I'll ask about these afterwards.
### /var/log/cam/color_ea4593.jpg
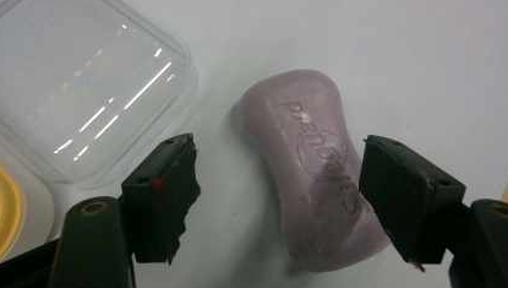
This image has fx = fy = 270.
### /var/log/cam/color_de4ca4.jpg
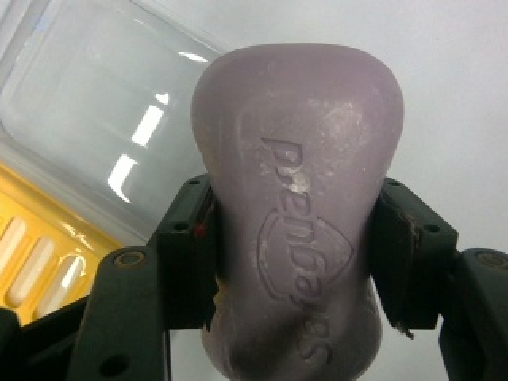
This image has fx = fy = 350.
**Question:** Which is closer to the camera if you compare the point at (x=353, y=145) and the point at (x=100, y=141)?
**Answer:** The point at (x=353, y=145), it seems.

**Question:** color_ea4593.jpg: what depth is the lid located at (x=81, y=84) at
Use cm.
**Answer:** Close to 15.4 centimeters.

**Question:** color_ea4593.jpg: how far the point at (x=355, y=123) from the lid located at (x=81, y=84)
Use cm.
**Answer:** The distance is about 16.0 centimeters.

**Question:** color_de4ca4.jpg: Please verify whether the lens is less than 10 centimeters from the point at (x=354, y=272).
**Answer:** Yes.

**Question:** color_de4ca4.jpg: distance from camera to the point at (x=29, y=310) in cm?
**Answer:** Estimated at 17.8 centimeters.

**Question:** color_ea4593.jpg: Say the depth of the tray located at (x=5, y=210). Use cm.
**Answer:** Somewhere near 10.2 centimeters.

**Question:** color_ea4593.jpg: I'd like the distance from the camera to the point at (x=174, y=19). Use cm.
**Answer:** Its depth is about 16.8 centimeters.

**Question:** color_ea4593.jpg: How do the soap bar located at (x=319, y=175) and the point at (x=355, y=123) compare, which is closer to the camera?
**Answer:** The soap bar located at (x=319, y=175), I think.

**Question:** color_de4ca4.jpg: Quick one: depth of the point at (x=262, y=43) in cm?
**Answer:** The depth is 16.9 centimeters.

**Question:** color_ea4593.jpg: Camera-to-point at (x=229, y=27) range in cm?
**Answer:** The point at (x=229, y=27) sits about 16.7 centimeters away.

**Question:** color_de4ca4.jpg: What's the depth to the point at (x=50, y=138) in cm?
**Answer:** Maybe 18.0 centimeters.

